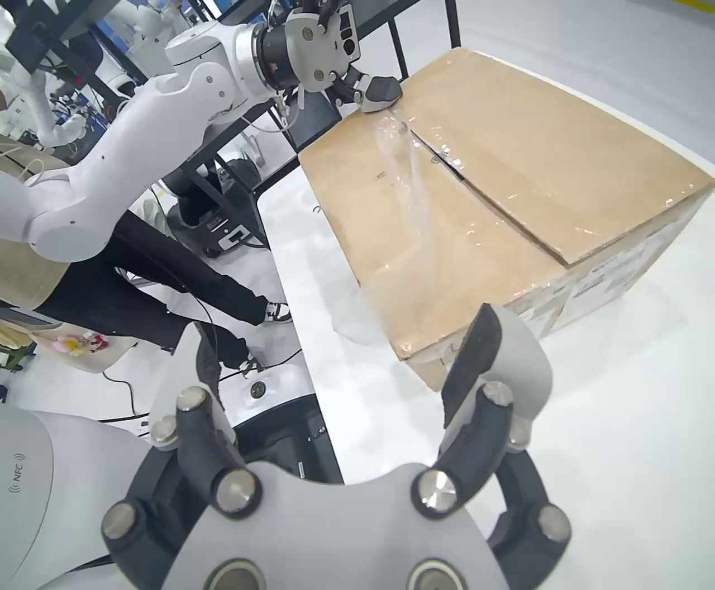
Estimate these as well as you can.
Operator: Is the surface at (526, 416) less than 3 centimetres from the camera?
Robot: no
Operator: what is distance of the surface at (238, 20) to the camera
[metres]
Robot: About 1.199 metres from the camera.
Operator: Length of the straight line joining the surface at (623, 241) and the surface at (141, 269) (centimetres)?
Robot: About 102.5 centimetres, straight-line.
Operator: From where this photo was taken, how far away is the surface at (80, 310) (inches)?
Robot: It's roughly 25.1 inches from the lens.
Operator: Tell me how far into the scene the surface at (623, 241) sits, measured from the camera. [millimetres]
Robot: About 164 millimetres from the camera.
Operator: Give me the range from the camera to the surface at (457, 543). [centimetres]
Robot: 5.3 centimetres.
